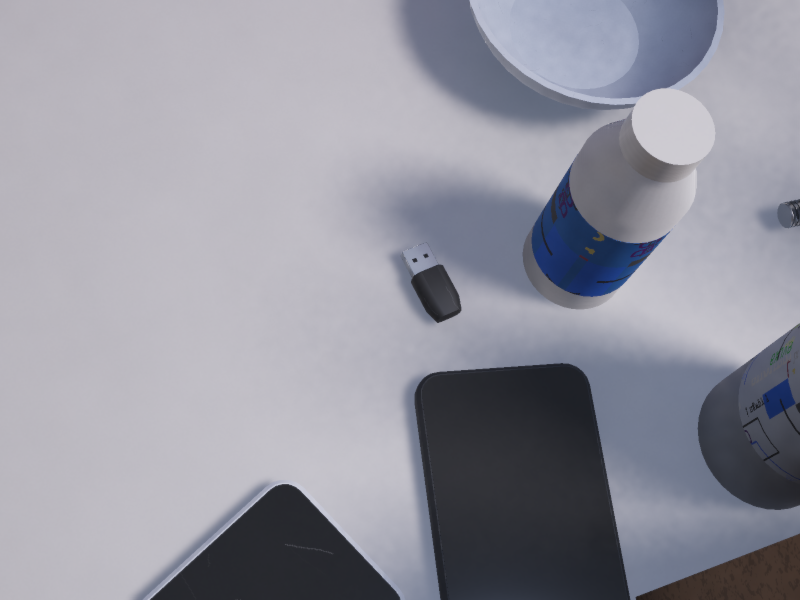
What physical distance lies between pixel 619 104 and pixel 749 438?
0.494ft

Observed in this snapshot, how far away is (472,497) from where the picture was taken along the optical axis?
0.451 m

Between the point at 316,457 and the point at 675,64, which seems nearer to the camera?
the point at 316,457

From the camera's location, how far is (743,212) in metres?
0.529

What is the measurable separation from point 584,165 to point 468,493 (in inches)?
5.24

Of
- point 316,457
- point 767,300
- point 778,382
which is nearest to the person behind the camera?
point 778,382

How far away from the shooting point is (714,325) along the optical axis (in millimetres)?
505

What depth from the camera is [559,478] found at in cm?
45.9

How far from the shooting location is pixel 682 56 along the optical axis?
20.86 inches

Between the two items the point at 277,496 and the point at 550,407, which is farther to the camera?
the point at 550,407

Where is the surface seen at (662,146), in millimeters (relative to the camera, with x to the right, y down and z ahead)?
(89, -52, 396)

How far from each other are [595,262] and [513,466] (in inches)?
3.39

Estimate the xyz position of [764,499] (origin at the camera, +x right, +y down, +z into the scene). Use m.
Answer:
(0.146, 0.080, 0.467)

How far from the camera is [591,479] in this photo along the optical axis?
461 mm

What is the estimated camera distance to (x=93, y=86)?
499 millimetres

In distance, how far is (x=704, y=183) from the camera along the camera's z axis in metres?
0.531

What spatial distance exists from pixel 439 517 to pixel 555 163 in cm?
17.2
